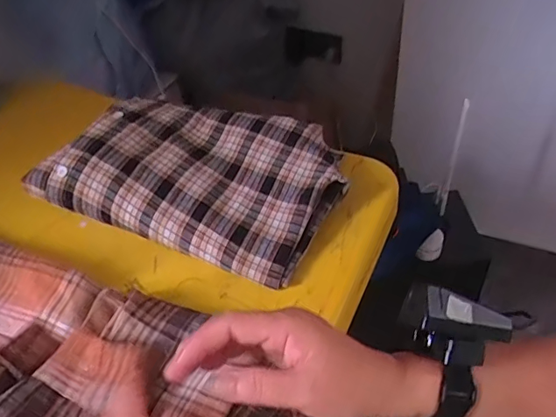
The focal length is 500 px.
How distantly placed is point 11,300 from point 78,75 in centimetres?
54.9

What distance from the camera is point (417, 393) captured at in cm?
30.8

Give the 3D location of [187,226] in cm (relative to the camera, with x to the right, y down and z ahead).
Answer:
(-8.5, 1.7, 47.9)

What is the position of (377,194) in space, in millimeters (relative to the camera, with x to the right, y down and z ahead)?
(106, -14, 525)

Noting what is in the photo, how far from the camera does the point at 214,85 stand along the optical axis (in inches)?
58.74

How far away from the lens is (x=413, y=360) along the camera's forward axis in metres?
0.322

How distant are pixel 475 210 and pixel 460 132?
0.937 ft

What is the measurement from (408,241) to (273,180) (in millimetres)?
442

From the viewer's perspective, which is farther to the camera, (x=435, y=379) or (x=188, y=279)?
(x=188, y=279)

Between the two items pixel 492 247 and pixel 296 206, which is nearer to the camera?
pixel 296 206

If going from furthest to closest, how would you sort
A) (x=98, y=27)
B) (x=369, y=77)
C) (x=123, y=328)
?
(x=369, y=77) → (x=98, y=27) → (x=123, y=328)

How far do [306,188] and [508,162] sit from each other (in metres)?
0.716

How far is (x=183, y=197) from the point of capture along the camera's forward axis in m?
0.496

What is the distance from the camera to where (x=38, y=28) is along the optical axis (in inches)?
33.23

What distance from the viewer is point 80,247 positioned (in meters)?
0.536

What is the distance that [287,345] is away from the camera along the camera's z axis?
0.981 ft

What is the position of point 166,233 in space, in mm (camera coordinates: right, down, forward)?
(-105, 24, 480)

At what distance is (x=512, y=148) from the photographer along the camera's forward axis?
3.200ft

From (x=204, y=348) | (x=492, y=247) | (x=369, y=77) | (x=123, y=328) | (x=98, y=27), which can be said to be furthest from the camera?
(x=369, y=77)

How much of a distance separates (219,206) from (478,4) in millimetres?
353

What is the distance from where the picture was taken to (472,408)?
1.058ft

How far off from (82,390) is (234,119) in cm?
32.4
